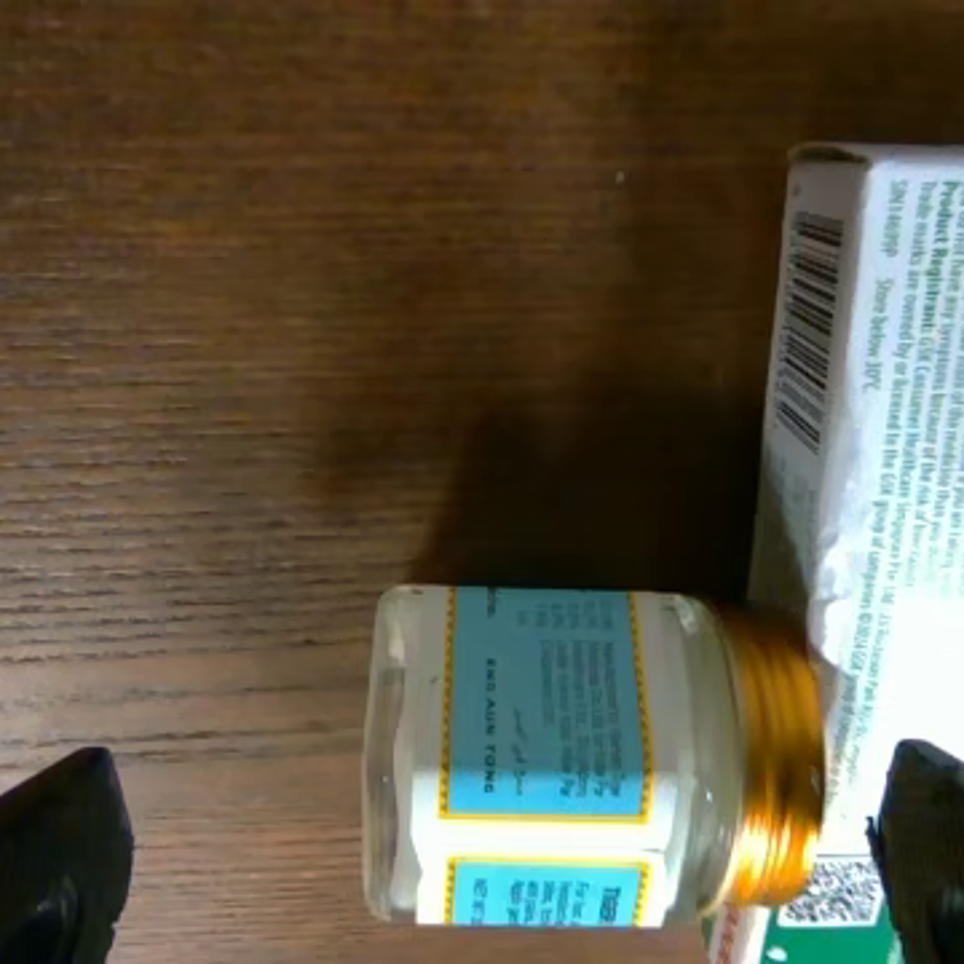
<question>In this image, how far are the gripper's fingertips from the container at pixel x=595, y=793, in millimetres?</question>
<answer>10</answer>
